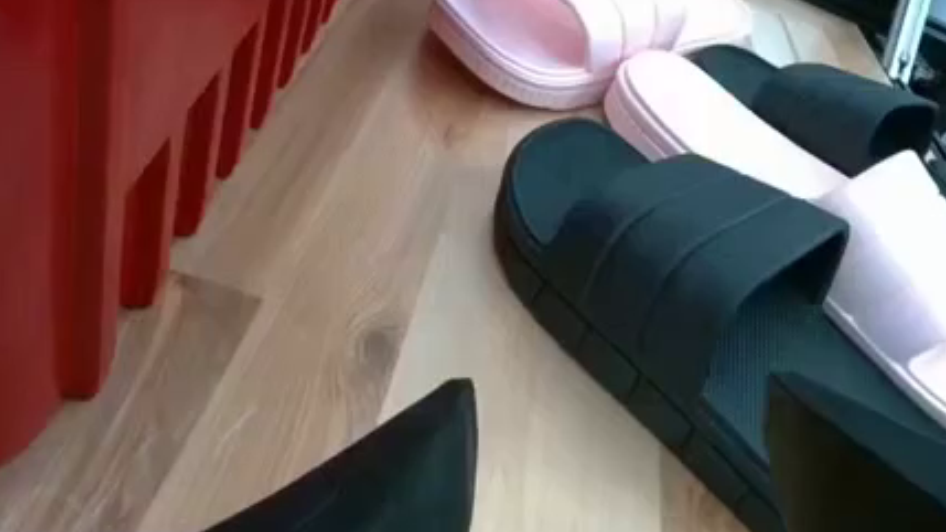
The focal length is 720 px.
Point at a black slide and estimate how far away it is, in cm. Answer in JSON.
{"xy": [669, 259], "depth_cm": 21.9}
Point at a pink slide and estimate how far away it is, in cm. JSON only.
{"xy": [570, 1], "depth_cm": 33.5}
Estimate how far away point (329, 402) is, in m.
0.193
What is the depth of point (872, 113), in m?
0.357
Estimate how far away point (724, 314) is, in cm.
20.7
